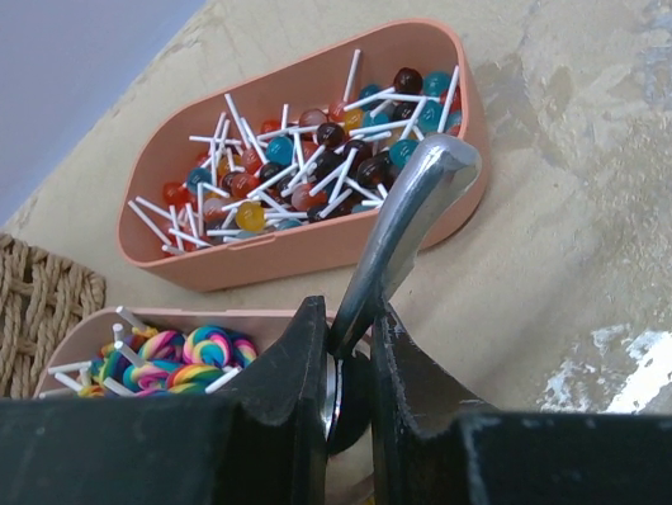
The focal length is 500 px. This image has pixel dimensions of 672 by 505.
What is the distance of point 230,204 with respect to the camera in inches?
9.84

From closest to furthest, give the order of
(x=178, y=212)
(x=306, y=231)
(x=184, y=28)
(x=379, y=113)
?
1. (x=306, y=231)
2. (x=379, y=113)
3. (x=178, y=212)
4. (x=184, y=28)

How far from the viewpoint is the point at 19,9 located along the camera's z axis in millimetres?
383

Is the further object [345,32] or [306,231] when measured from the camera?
[345,32]

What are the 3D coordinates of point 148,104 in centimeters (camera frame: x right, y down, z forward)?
(-14.8, -11.7, 39.9)

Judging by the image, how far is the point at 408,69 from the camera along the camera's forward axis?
0.229 metres

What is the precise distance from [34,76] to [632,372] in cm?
46.1

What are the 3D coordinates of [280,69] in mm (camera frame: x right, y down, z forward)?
(-28, -92, 252)

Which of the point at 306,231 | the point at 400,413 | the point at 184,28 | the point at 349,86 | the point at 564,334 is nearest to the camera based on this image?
the point at 400,413

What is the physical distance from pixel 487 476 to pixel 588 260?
168mm

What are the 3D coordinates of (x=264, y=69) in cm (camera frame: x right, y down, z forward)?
(-4.8, -12.4, 34.0)

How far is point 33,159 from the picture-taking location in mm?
442

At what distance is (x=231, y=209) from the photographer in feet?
0.810

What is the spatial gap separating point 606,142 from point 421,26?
3.63 inches

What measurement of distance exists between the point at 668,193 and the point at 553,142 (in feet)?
0.164

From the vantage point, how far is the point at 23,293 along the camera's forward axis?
0.271 m

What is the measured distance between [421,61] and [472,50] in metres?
0.040

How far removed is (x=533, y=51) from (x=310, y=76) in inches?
4.28

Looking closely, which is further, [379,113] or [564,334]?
[379,113]

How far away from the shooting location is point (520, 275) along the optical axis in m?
0.190

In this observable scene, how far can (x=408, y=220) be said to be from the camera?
4.23 inches

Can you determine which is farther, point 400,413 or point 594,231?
point 594,231

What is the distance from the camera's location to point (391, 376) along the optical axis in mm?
96
